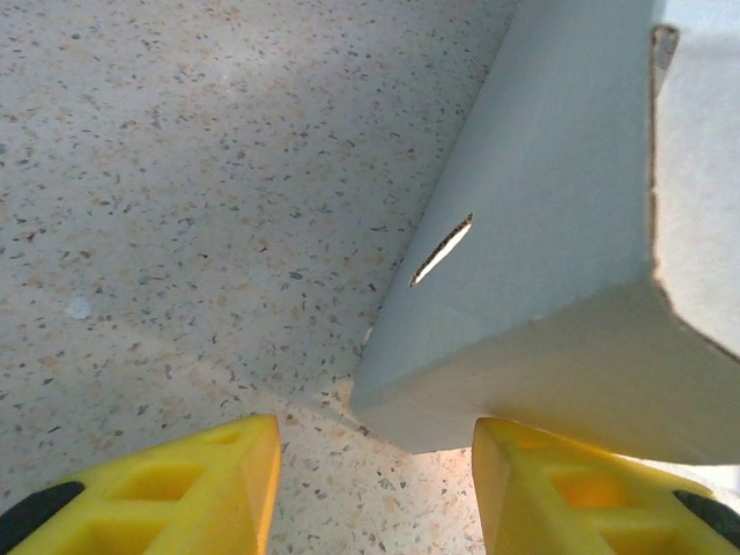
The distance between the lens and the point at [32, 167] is 6.5 inches.
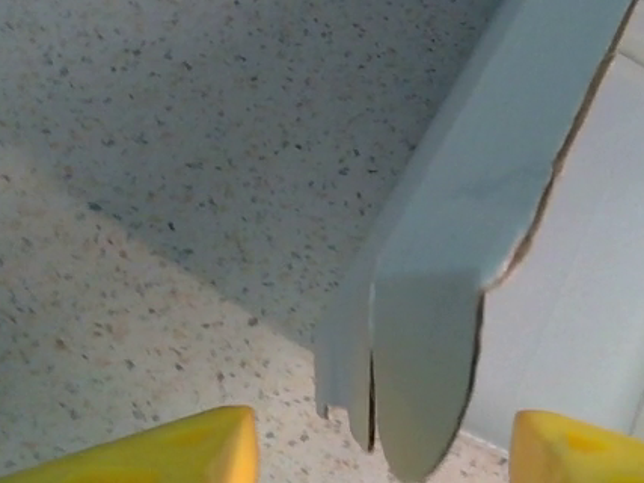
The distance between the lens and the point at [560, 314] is 9.4 inches.
